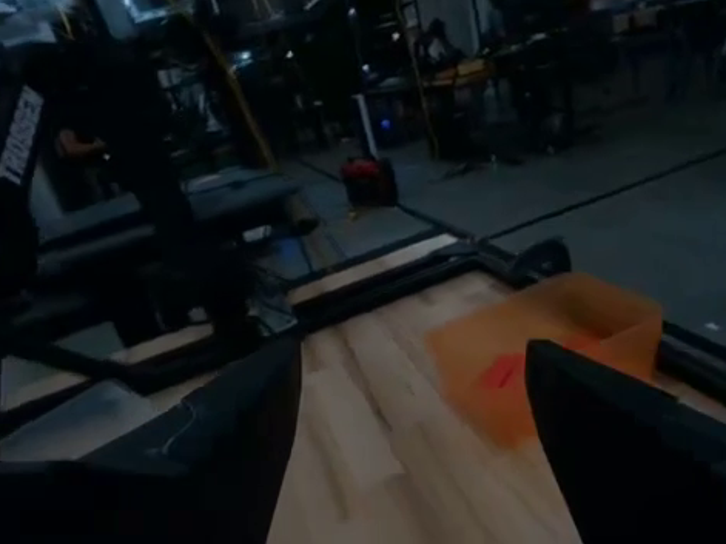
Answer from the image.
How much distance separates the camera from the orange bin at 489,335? 51.0 centimetres
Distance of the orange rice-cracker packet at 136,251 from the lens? I don't see any orange rice-cracker packet in this image.
